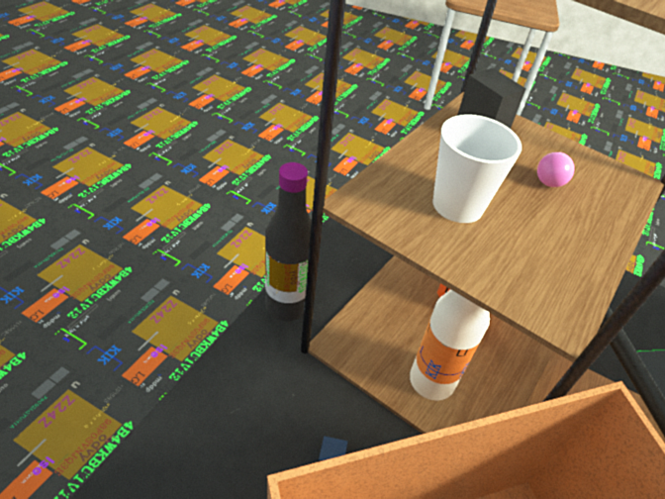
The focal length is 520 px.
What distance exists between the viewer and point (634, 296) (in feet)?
1.088

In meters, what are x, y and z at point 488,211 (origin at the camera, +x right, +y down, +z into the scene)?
(0.156, -0.038, 0.511)

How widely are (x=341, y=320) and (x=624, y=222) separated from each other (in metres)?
0.366

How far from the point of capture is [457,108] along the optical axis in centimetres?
64.1

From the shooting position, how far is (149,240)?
1.594m

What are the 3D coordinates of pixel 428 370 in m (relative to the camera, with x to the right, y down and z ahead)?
(0.112, 0.141, 0.599)

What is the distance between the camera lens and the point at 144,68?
224.9 centimetres

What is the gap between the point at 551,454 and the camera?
1.701 ft

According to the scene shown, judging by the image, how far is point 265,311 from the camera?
28.14 inches

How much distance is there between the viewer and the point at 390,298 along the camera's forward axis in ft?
2.425

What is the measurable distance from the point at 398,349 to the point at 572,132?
197.1 centimetres

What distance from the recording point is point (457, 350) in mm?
554

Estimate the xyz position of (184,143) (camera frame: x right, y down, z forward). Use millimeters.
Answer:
(-531, -384, 1930)

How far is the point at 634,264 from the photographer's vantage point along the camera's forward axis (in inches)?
67.31

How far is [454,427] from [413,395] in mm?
255
